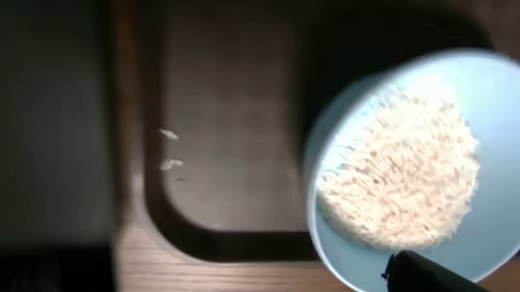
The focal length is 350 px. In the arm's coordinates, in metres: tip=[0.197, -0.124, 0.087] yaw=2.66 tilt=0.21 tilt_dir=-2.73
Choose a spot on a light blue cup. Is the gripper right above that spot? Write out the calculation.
Light blue cup: pixel (508, 108)
Spot straight below the gripper: (196, 160)
Gap right in the picture: about 0.145 m
Gap up in the picture: about 0.032 m
Picture right, in the arm's axes = (cos(yaw), sin(yaw)) = (cos(2.66), sin(2.66)) = (-0.886, 0.463)
Picture up, in the arm's axes = (-sin(yaw), cos(yaw)) = (-0.463, -0.886)
Move = gap right * picture right + gap up * picture up = 0.145 * (-0.886, 0.463) + 0.032 * (-0.463, -0.886) = (-0.143, 0.039) m
Goal = tip + move = (0.197, -0.124) + (-0.143, 0.039) = (0.054, -0.085) m
Length of the move = sqrt((-0.143)^2 + 0.039^2) = 0.148 m
Lined up (within 0.02 m)? 0.148 >= 0.02, so no
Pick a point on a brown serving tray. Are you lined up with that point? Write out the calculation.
Brown serving tray: pixel (263, 29)
Spot straight below the gripper: (196, 160)
Gap right in the picture: about 0.033 m
Gap up in the picture: about 0.067 m
Picture right, in the arm's axes = (cos(yaw), sin(yaw)) = (cos(2.66), sin(2.66)) = (-0.886, 0.463)
Picture up, in the arm's axes = (-sin(yaw), cos(yaw)) = (-0.463, -0.886)
Move = gap right * picture right + gap up * picture up = 0.033 * (-0.886, 0.463) + 0.067 * (-0.463, -0.886) = (-0.060, -0.044) m
Goal = tip + move = (0.197, -0.124) + (-0.060, -0.044) = (0.137, -0.168) m
Length of the move = sqrt((-0.060)^2 + (-0.044)^2) = 0.074 m
Lined up (within 0.02 m)? 0.074 >= 0.02, so no
